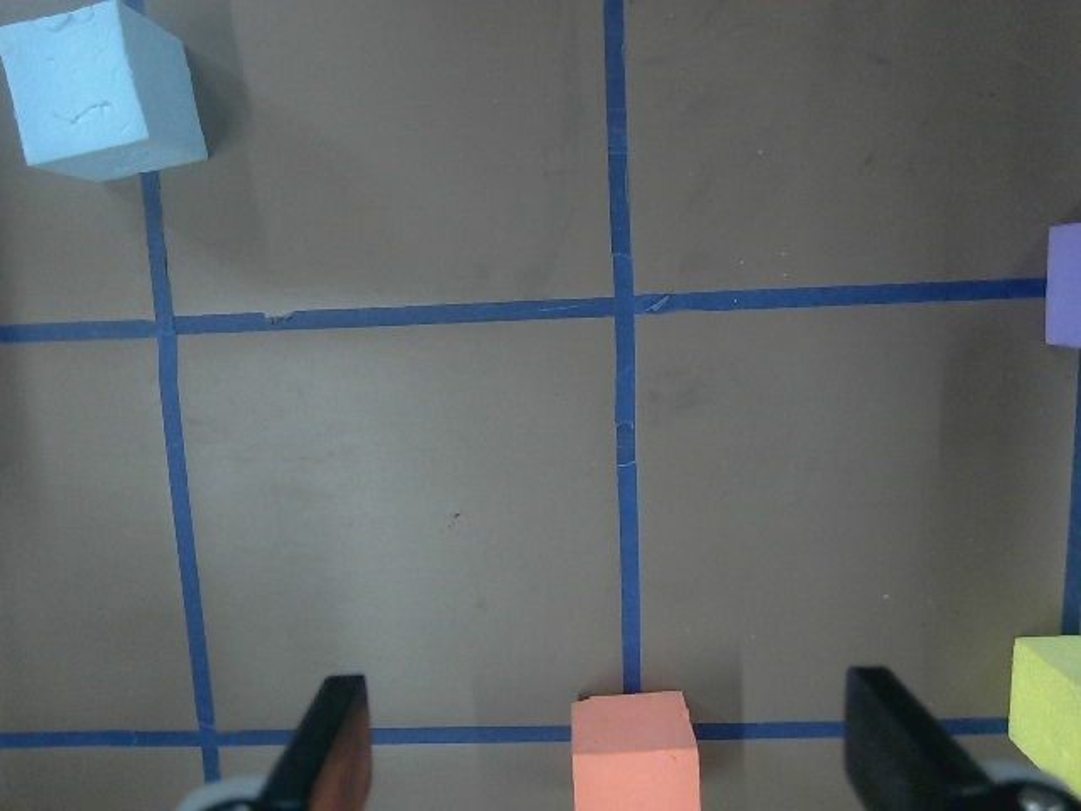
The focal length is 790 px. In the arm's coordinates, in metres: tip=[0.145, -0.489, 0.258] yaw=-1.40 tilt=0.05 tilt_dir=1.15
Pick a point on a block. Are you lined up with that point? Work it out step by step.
Block: at (98, 80)
Going straight down, the gripper lands at: (590, 473)
Gap right in the image ≈ -0.215 m
Gap up in the image ≈ 0.191 m
Image right, in the arm's axes = (cos(yaw), sin(yaw)) = (cos(-1.40), sin(-1.40)) = (0.170, -0.985)
Image up, in the arm's axes = (-sin(yaw), cos(yaw)) = (0.985, 0.170)
Move = gap right × image right + gap up × image up = -0.215 × (0.170, -0.985) + 0.191 × (0.985, 0.170) = (0.152, 0.244) m
Target = tip + move = (0.145, -0.489) + (0.152, 0.244) = (0.297, -0.245) m
Length of the move = √(0.152² + 0.244²) = 0.287 m
Lined up (within 0.02 m)? 0.287 ≥ 0.02, so no
